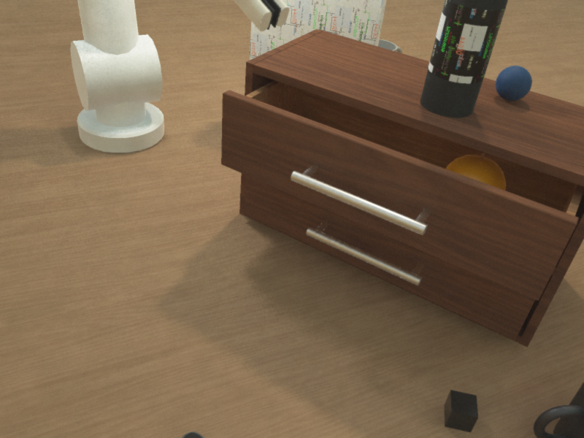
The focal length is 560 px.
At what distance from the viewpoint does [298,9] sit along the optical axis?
2.936 feet

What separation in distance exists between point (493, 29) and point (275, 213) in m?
0.353

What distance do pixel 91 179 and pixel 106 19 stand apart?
23.9cm

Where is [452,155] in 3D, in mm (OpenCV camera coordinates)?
(205, -82, 716)

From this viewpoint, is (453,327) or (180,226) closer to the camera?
(453,327)

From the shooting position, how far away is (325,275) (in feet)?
2.396

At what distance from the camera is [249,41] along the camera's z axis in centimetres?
139.3

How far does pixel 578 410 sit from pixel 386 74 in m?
0.422

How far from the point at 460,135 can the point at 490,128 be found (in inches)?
1.62

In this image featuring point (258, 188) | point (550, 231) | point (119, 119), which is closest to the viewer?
point (550, 231)

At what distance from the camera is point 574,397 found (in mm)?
542

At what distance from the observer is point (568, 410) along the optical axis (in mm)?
511

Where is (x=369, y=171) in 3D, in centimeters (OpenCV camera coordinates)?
(8.0, -5.0, 58.2)

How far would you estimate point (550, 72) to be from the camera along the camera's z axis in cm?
141.1

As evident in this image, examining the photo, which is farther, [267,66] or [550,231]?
[267,66]

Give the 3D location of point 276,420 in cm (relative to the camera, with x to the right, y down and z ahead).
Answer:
(-1.6, 19.9, 55.4)

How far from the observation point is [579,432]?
1.706 feet

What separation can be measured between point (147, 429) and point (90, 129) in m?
0.541

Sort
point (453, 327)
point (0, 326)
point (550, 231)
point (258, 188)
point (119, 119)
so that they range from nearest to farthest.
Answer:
point (550, 231) → point (0, 326) → point (453, 327) → point (258, 188) → point (119, 119)

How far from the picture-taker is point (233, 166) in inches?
26.98

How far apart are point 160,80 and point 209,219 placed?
0.838 feet

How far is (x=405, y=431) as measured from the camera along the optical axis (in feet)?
1.831
